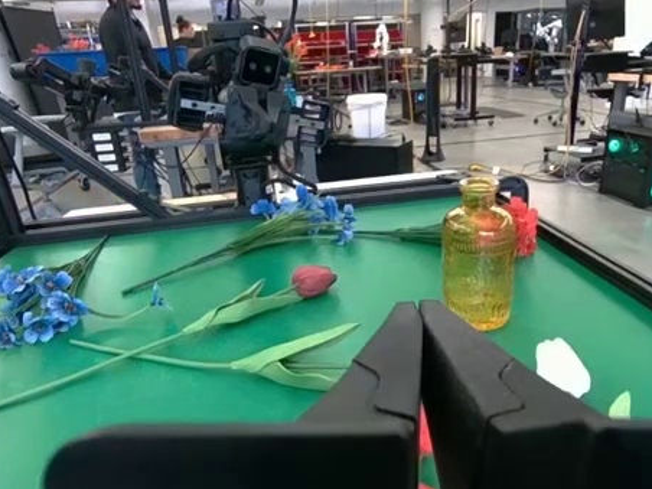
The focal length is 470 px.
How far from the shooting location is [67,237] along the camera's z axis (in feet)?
2.38

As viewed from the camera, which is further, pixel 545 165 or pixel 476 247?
pixel 545 165

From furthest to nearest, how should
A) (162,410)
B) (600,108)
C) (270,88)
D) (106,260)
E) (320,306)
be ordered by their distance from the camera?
(600,108) > (106,260) > (270,88) > (320,306) > (162,410)

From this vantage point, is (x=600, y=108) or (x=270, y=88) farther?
(x=600, y=108)

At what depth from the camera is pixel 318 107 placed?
23.48 inches

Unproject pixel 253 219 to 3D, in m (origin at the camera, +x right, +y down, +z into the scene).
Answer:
(-0.111, -0.038, 0.735)

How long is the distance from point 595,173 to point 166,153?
317.1 centimetres

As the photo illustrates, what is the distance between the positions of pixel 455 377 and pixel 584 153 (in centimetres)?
421.0

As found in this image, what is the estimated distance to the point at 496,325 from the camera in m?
0.40

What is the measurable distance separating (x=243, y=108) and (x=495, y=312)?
0.35 metres

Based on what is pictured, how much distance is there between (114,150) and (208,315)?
1915 mm

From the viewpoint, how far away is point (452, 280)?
1.340 ft

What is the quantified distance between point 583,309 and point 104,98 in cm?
220.6

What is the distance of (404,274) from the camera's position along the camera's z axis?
0.52 m

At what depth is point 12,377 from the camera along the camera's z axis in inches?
16.08

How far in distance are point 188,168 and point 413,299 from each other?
6.160 ft

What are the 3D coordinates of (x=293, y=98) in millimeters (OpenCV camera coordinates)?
(-40, -183, 591)

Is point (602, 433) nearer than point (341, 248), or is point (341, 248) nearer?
point (602, 433)

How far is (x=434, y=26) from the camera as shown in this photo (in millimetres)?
4926

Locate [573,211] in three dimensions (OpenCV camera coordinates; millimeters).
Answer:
(1688, -227, 3060)

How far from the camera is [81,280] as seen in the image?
1.910 ft

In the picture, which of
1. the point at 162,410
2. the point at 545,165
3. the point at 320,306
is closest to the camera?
the point at 162,410

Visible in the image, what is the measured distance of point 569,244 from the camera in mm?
527
